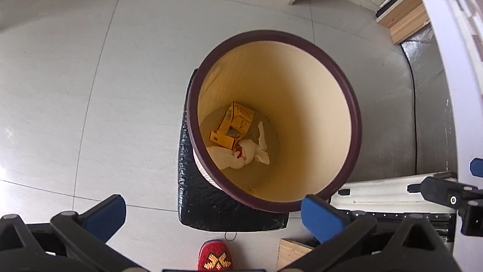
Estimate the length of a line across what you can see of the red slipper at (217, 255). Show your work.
Actual span ≈ 9.4 cm
Opposite edges: (198, 255), (231, 255)
Apparent span = 231 - 198 = 33 px
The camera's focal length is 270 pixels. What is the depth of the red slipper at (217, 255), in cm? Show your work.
Distance from the camera = focal length × actual span / apparent span = 270 × 9.4 / 33 = 76.9 cm
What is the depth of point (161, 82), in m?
0.83
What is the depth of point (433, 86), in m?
0.87
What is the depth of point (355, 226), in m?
0.08
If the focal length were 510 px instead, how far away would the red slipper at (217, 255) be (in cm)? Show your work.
Distance from the camera = focal length × actual span / apparent span = 510 × 9.4 / 33 = 145.3 cm
